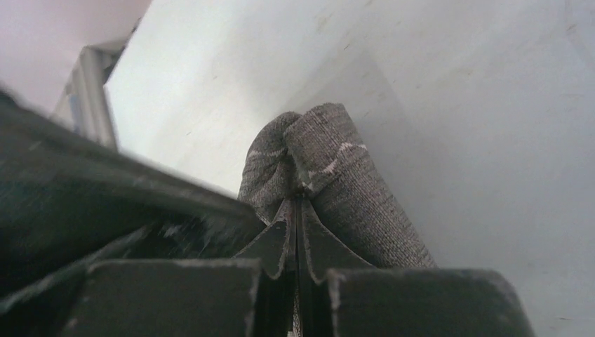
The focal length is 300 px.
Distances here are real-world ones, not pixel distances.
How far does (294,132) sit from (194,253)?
5.8 centimetres

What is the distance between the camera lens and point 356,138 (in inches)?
4.76

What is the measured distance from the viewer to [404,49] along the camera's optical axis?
0.136m

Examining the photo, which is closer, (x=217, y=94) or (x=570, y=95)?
(x=570, y=95)

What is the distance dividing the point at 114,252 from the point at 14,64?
1.447ft

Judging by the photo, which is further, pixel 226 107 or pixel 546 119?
pixel 226 107

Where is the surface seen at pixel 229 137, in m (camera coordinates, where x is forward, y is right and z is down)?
(0.205, -0.048, -0.021)

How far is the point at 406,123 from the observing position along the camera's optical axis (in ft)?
0.440

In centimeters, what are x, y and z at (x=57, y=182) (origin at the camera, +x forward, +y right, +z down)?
(6.9, -5.6, 0.3)

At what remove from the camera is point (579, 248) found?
98 millimetres

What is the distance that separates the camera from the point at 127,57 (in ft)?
1.017

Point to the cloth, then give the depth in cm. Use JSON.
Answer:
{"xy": [340, 164], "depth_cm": 11.4}

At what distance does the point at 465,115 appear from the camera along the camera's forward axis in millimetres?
120

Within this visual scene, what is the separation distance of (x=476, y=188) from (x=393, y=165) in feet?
0.112

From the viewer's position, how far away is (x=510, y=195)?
0.110 metres

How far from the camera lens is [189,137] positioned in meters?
0.234

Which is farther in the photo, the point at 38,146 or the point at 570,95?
the point at 570,95

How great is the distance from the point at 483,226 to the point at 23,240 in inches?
5.66
